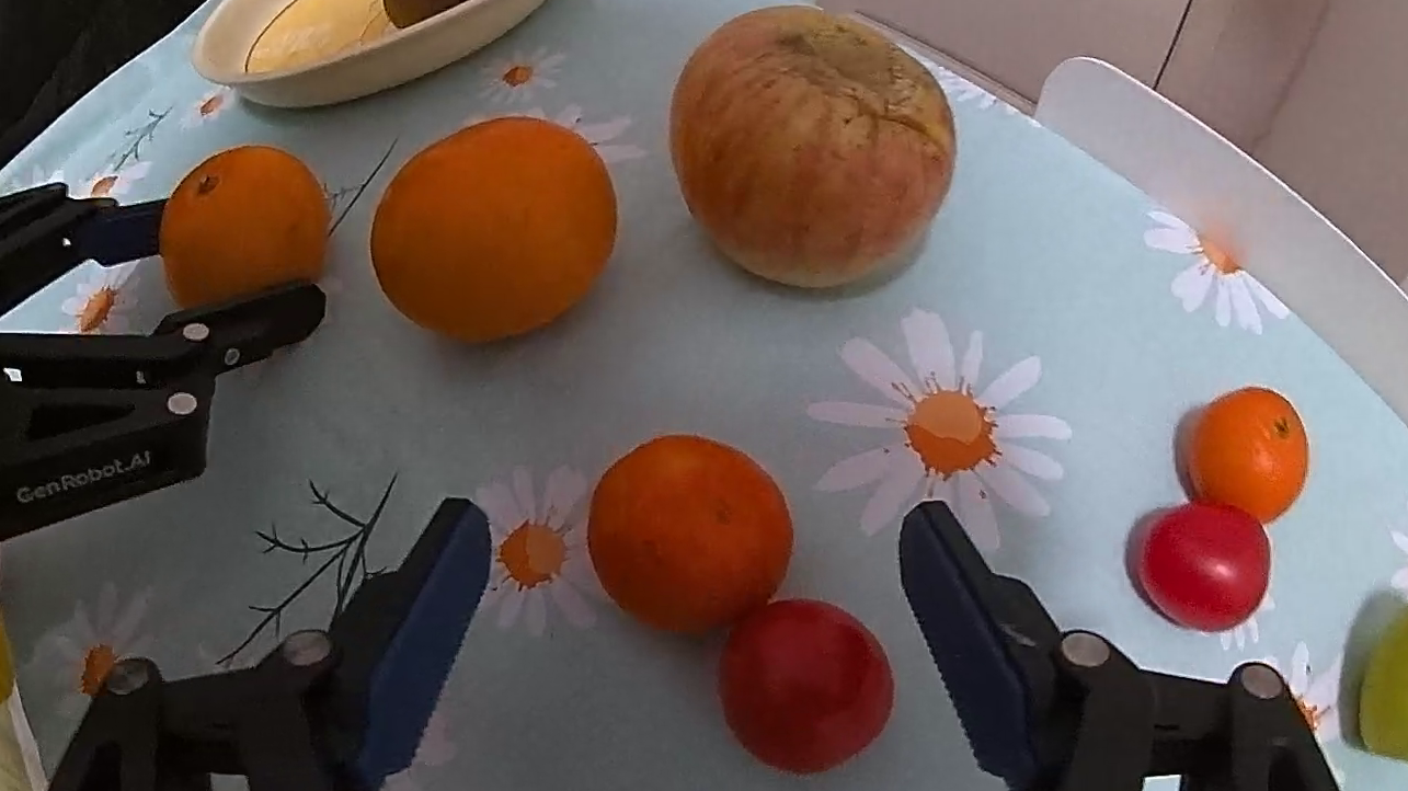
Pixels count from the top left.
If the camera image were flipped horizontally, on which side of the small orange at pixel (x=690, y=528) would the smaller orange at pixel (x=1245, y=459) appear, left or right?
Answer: left
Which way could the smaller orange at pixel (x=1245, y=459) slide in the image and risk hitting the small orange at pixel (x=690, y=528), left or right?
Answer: left
